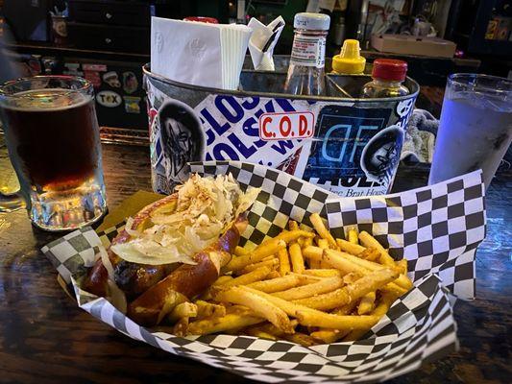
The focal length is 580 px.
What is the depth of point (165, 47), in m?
0.574
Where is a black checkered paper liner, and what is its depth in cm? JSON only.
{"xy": [424, 227], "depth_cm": 53.0}
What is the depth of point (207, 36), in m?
0.549
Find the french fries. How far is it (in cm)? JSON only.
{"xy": [299, 289], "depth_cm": 48.3}
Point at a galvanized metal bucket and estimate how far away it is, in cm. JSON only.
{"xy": [280, 130], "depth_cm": 57.2}
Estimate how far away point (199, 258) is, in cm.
48.9
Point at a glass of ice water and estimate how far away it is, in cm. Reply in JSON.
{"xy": [473, 127], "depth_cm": 61.1}
